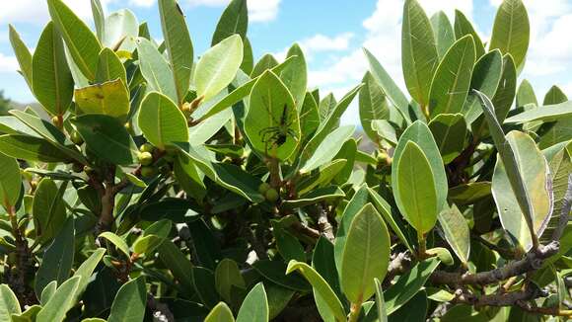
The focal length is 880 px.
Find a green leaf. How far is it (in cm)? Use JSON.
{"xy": [508, 162], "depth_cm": 56.4}
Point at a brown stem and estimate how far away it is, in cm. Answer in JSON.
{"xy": [499, 273], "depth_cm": 60.6}
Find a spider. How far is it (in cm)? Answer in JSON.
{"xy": [278, 130], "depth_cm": 66.6}
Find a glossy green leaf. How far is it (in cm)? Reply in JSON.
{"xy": [531, 185], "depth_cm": 60.3}
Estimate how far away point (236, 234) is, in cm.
85.8
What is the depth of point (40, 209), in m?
0.744
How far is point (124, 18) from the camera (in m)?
0.868
